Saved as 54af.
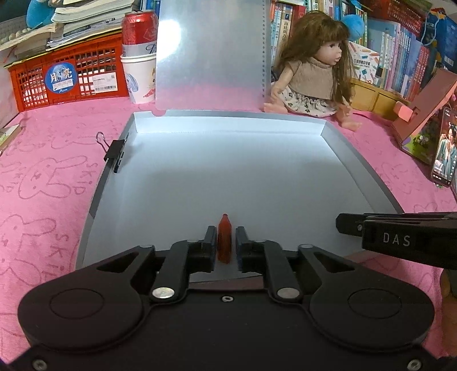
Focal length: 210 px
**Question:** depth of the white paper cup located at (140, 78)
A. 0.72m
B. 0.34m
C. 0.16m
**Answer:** B

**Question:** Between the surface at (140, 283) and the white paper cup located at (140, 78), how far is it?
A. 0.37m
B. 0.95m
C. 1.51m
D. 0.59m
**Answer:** A

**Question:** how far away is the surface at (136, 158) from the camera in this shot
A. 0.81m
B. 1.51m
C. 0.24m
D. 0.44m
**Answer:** C

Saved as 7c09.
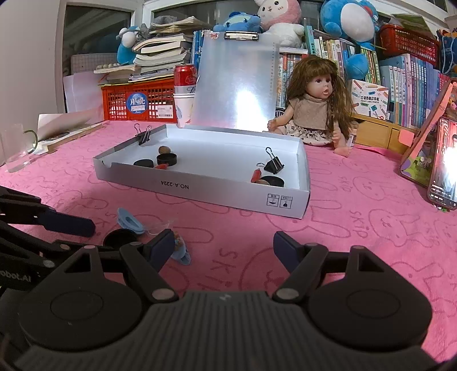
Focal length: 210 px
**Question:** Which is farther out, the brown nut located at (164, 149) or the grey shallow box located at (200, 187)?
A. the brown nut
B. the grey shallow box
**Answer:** A

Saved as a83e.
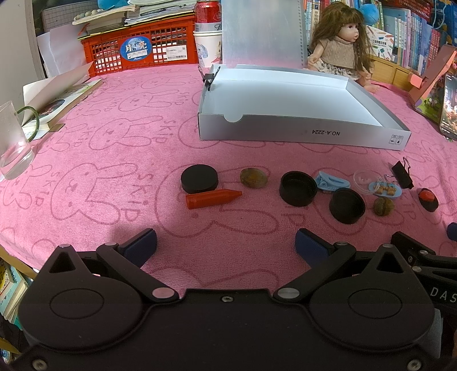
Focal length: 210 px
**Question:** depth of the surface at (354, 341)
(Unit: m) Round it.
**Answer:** 0.03m.

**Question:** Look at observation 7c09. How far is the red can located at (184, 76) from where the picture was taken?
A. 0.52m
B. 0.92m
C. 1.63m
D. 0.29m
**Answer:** A

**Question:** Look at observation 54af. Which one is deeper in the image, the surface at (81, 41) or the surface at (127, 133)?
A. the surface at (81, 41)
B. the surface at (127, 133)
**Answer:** A

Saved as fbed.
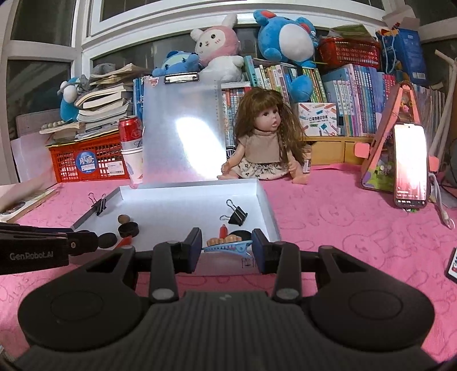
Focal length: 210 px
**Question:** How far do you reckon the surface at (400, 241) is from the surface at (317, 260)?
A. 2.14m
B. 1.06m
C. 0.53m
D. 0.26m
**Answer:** D

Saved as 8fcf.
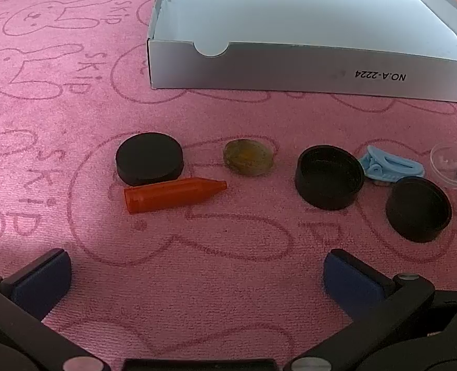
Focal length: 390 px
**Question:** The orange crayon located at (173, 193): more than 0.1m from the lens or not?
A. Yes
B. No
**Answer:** A

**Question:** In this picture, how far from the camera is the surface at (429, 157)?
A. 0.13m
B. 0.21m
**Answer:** B

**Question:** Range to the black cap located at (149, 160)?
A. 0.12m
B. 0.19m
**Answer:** B

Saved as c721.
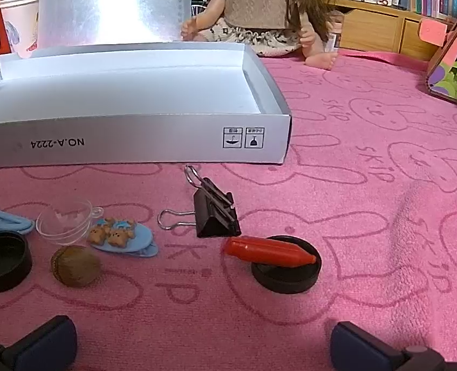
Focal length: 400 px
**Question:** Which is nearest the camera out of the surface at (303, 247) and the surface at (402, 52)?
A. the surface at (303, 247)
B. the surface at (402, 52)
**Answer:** A

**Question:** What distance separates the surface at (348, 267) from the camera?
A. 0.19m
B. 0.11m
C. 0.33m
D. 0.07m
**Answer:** A

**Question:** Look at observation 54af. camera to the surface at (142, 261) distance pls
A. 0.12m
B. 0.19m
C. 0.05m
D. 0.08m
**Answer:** D

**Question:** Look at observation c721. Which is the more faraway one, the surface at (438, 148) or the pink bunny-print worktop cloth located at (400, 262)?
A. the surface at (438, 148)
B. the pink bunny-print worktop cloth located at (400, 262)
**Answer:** A

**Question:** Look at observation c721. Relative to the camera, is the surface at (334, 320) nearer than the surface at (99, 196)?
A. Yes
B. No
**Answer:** A

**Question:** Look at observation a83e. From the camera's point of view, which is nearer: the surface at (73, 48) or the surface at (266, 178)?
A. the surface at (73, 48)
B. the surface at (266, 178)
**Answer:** B

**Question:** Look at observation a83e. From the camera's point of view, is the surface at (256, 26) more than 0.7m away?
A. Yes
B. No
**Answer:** B

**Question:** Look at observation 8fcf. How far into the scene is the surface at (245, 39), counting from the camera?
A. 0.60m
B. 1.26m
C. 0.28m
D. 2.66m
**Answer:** C

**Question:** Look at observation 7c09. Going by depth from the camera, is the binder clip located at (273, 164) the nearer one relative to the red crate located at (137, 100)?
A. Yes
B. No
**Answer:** A

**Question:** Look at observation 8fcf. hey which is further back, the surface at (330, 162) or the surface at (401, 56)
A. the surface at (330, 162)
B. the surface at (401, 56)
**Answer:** B

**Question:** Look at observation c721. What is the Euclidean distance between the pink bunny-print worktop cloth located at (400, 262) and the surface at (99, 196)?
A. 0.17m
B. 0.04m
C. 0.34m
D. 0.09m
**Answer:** A

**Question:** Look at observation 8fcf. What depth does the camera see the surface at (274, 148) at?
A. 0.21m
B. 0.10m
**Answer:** A

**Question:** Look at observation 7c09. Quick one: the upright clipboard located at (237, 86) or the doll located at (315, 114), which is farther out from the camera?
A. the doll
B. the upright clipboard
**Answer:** B

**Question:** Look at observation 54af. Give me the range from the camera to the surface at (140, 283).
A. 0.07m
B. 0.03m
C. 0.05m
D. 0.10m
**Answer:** A

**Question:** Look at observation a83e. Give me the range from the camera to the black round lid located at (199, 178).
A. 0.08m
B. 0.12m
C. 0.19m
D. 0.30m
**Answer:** C

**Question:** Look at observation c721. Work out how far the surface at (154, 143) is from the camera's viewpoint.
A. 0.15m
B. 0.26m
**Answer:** B

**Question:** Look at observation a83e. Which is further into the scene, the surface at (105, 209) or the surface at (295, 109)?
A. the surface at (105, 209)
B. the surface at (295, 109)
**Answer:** B

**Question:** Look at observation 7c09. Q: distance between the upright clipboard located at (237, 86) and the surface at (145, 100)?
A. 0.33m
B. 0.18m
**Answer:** A

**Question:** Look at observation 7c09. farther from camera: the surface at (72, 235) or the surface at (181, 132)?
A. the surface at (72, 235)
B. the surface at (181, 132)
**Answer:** B

